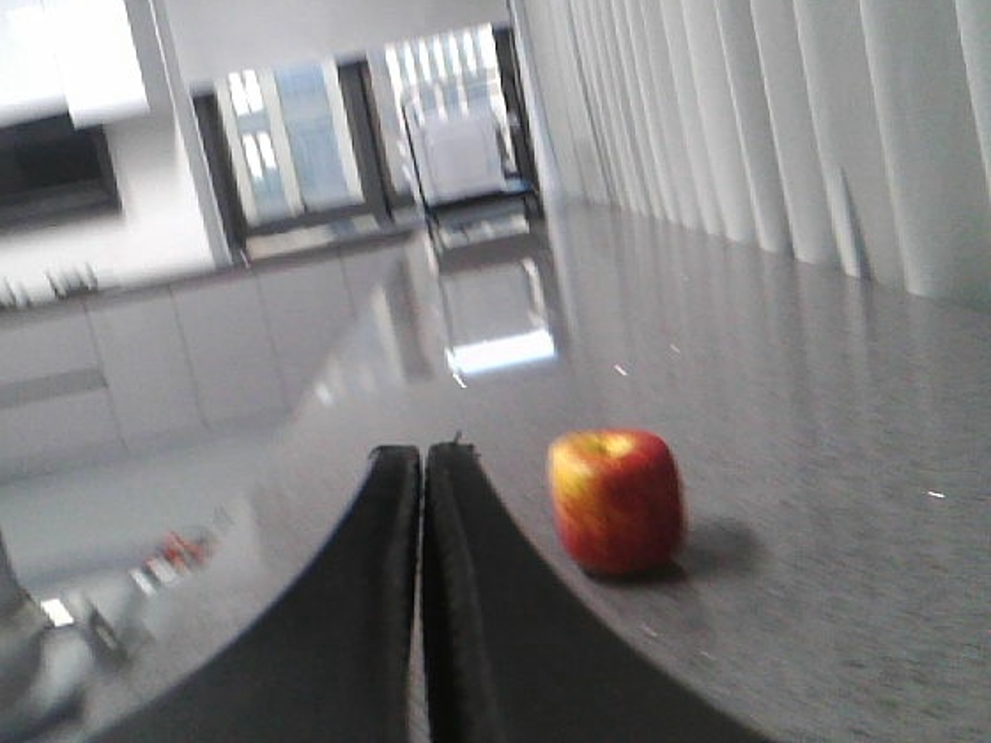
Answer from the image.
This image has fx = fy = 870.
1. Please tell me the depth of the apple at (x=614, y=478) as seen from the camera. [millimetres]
437 mm
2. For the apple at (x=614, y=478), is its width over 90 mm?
No
